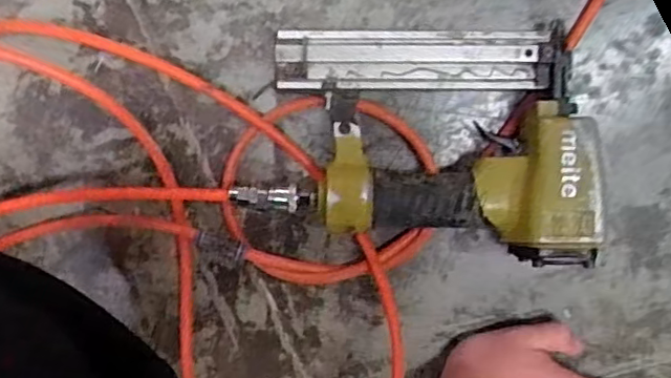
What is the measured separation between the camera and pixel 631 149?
50.7 cm

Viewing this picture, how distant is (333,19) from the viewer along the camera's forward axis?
0.493 m

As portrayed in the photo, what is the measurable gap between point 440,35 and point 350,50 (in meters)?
0.067

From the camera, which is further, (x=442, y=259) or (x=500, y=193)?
(x=442, y=259)

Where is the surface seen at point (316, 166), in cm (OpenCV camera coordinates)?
(-1.5, -1.7, 49.4)

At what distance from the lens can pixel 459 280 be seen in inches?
20.33

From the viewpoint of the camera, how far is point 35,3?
1.622 ft

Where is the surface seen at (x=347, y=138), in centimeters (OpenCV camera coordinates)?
(0.9, -3.6, 46.4)

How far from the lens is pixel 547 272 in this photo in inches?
20.38

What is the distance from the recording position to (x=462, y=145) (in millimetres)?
504

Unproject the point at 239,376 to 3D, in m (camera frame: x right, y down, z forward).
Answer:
(-0.077, 0.151, 0.526)

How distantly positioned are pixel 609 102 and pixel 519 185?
0.364 feet

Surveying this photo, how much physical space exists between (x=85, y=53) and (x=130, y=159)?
0.087m

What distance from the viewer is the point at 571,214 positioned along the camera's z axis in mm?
446

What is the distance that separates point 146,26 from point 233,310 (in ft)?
0.752

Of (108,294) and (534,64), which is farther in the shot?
(108,294)

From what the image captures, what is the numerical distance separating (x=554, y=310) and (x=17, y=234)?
1.400ft

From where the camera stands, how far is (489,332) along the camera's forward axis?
51.9 cm

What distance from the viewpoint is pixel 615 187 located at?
0.511 meters

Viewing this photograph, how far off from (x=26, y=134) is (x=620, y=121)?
457 mm
